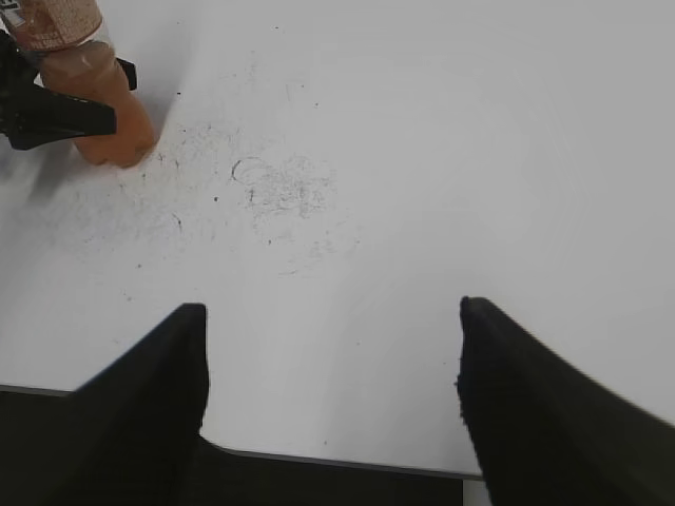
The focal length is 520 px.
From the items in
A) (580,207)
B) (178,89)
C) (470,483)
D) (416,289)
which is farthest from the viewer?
(178,89)

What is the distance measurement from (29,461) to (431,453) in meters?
0.275

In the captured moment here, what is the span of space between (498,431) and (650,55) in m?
0.511

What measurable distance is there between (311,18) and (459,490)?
0.461m

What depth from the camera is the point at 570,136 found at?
17.12 inches

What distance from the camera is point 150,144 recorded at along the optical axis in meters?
0.447

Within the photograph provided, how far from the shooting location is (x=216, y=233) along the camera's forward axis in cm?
39.9

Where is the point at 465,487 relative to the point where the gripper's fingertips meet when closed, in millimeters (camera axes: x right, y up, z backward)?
(72, -119, -174)

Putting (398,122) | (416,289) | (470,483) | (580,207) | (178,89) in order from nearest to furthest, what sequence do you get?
(470,483) → (416,289) → (580,207) → (398,122) → (178,89)

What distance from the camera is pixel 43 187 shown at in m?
0.433

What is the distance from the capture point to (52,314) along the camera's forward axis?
365 millimetres

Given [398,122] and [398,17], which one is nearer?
[398,122]

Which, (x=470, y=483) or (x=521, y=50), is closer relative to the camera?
(x=470, y=483)

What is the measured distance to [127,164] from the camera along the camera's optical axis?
1.440ft

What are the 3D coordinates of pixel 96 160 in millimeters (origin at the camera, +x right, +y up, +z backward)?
(-203, 60, -435)

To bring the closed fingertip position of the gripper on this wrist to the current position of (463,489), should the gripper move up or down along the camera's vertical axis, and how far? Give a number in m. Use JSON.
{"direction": "down", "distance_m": 0.120}

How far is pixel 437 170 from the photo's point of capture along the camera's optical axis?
16.67 inches

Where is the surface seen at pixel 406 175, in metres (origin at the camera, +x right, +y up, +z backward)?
(0.054, 0.047, -0.422)

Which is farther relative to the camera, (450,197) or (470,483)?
(450,197)

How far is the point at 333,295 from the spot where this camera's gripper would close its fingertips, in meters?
0.243

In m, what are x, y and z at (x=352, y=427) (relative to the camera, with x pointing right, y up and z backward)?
(0.008, -0.117, -0.313)

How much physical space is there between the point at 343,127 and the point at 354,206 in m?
0.089

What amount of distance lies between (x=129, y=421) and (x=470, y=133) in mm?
409

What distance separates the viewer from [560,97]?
46.2 centimetres

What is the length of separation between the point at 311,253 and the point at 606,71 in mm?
324

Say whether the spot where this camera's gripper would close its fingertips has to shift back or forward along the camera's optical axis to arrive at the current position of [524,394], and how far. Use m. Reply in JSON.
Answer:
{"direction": "back", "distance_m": 0.038}

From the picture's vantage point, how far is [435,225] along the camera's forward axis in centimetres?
39.3
